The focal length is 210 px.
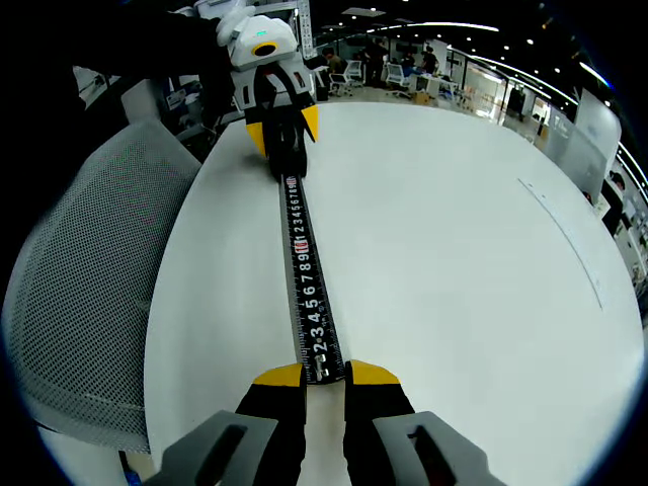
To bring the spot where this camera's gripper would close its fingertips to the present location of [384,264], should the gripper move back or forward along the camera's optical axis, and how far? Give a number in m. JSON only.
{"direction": "forward", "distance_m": 0.045}

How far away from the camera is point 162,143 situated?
252 millimetres

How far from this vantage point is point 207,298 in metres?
0.16

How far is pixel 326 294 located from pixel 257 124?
23.6 centimetres

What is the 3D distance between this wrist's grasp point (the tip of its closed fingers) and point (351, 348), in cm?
1.5

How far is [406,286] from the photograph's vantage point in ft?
0.52

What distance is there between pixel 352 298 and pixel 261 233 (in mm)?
106

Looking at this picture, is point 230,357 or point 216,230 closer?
point 230,357

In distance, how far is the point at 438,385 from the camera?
11.3 cm

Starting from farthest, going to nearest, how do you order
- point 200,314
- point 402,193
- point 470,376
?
point 402,193
point 200,314
point 470,376

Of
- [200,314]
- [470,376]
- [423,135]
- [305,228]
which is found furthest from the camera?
[423,135]

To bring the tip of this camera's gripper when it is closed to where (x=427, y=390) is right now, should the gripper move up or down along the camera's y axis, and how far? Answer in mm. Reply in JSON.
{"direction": "down", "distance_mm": 27}

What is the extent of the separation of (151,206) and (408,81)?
463.8 cm

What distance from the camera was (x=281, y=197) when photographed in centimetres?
21.9

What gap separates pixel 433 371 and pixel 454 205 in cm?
18.2

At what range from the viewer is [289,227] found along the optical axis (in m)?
0.19

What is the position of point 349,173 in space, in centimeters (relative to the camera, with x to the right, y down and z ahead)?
(2.9, -10.2, 24.7)

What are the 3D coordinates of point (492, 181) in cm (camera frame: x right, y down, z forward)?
(26.0, -11.8, 24.6)

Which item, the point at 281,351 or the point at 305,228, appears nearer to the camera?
the point at 281,351

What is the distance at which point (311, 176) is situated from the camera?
0.25 m

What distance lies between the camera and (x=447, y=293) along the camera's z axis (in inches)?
5.99

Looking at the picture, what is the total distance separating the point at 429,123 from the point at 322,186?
358mm

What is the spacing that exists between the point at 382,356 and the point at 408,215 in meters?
0.14

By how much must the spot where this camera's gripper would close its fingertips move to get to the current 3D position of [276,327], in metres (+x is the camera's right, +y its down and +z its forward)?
(-0.039, -0.012, 0.019)

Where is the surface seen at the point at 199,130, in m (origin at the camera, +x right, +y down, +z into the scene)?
(-0.698, -0.703, 0.880)

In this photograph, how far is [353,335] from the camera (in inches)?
5.47
